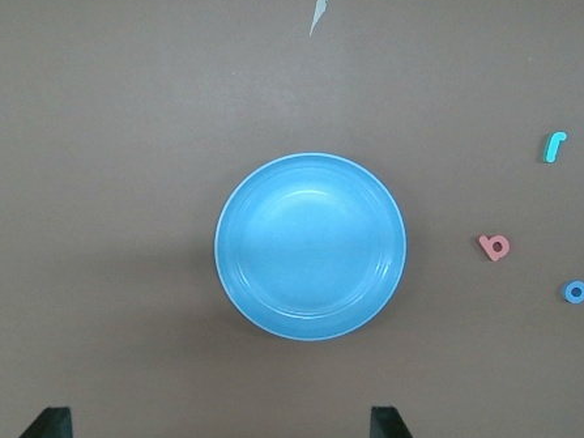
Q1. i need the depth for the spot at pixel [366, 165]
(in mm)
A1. 547 mm

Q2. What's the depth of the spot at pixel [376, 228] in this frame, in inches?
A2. 21.4 in

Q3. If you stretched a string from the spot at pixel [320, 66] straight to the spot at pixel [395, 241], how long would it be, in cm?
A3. 19.8 cm

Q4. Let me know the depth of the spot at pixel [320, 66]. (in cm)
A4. 53.1 cm

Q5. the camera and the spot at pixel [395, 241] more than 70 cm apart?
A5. no

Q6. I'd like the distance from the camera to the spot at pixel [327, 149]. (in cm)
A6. 54.2 cm

